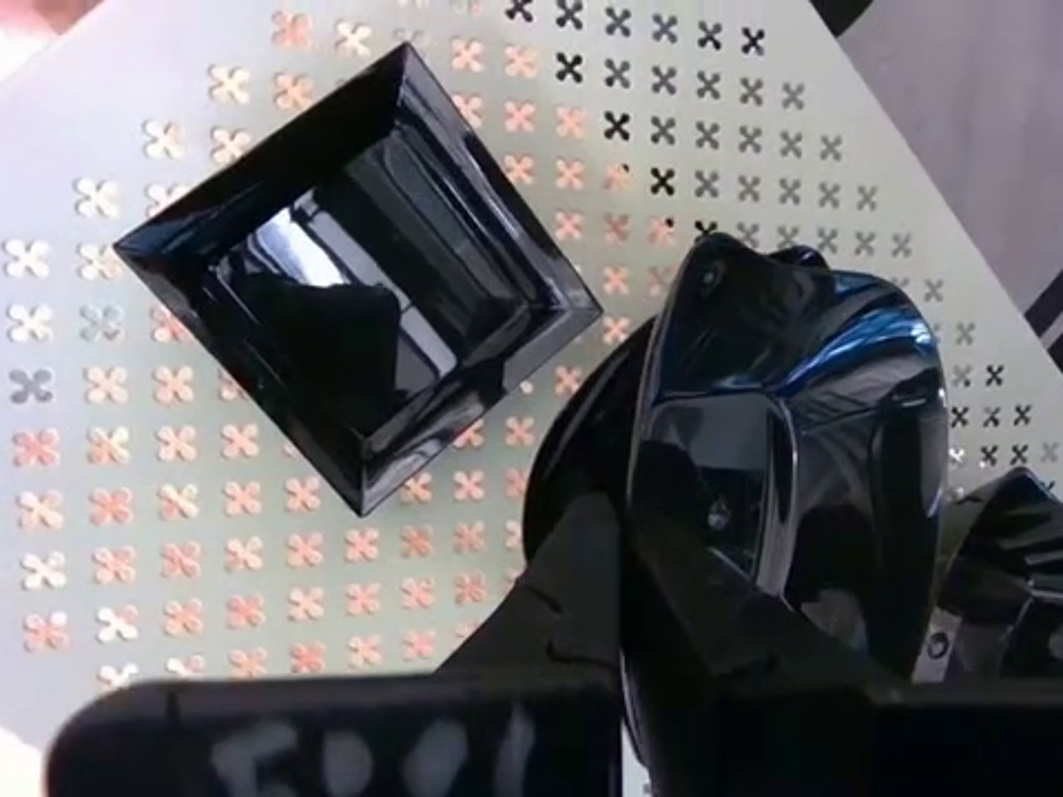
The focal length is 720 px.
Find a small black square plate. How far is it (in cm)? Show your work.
Location: (359, 268)
Endpoints: (259, 144), (481, 414)
Apparent size = √((481 − 259)² + (414 − 144)²) = 350 px
Physical size ≈ 6.1 cm
Depth = focal length × physical size / apparent size = 720 × 6.1 / 350 = 12.5 cm
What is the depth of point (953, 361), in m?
0.191
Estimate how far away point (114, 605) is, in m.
0.132
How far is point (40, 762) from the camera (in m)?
0.130
